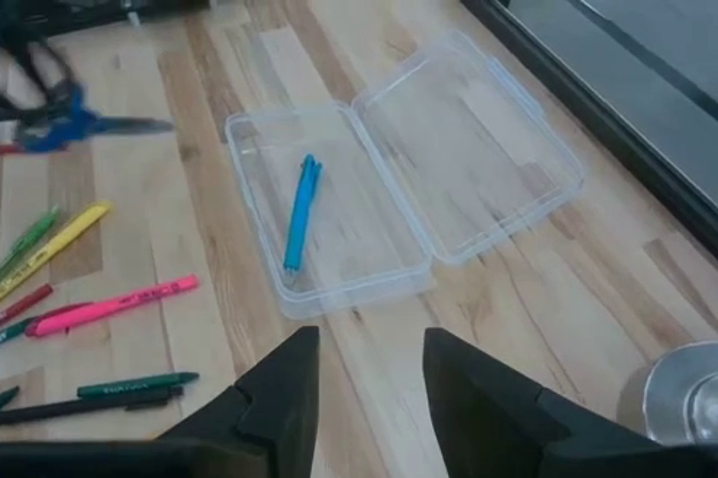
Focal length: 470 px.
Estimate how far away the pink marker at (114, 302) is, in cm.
36.2
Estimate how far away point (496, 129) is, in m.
0.489
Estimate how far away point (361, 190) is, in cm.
44.9
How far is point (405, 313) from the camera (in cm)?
37.7
